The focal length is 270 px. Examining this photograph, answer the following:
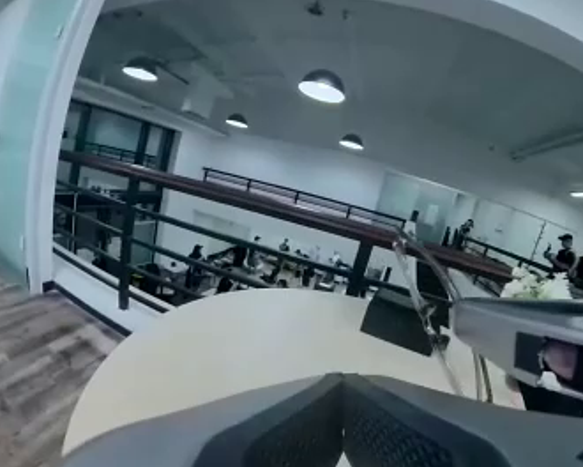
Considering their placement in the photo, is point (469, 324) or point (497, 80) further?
point (497, 80)

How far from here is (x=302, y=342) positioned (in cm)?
57.5

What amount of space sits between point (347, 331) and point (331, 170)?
6.26 meters

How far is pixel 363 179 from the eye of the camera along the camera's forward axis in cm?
639.6

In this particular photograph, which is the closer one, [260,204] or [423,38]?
[260,204]

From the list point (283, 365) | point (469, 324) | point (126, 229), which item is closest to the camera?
point (469, 324)

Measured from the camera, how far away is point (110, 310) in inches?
60.58

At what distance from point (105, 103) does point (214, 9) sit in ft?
8.76

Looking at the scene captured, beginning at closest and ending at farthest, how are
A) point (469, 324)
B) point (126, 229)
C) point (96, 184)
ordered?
point (469, 324) → point (126, 229) → point (96, 184)

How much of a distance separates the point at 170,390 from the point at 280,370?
19.4 centimetres

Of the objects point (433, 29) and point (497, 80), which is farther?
point (497, 80)

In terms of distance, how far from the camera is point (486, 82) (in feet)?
9.87

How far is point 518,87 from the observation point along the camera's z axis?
8.982 feet

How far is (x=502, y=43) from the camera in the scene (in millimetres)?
2126

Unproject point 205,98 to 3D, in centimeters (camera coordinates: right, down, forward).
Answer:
(-161.4, -245.5, 462.6)

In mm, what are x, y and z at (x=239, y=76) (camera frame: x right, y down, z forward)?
(-1211, -3387, 5434)

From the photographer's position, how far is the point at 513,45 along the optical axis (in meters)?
2.06

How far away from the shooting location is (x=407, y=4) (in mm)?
1010

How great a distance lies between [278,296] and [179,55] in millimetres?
5549

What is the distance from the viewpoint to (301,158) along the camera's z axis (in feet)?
22.03

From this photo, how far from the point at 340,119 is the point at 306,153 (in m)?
1.20

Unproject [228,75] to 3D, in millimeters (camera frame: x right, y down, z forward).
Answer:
(-1439, -3413, 5399)

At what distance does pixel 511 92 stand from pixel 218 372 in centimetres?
484.4
